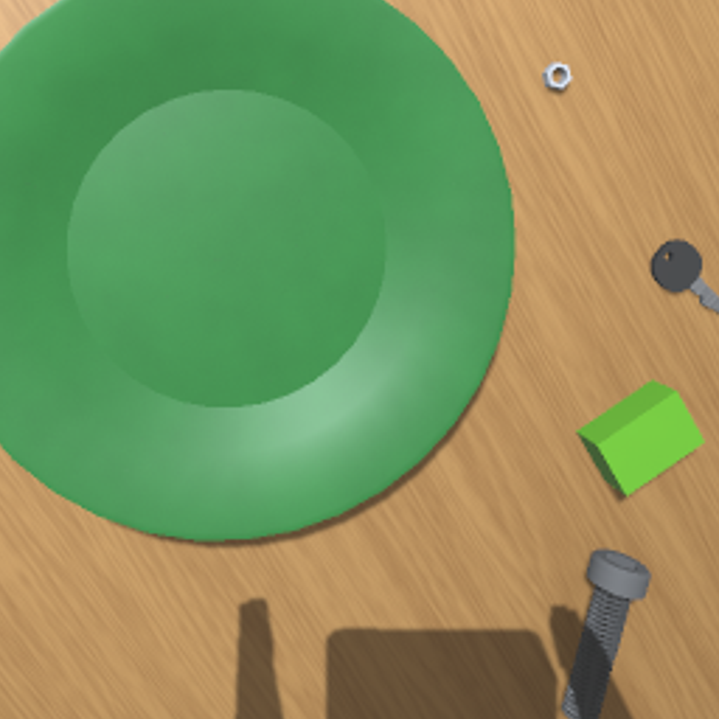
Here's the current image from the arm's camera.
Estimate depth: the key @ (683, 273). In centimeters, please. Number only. 36.4
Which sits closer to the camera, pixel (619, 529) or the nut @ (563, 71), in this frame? nut @ (563, 71)
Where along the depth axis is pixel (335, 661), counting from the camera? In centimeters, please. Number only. 37.2
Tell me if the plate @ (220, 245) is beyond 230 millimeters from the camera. yes
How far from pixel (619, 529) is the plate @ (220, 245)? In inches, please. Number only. 8.8
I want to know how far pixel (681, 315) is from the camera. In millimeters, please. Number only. 372
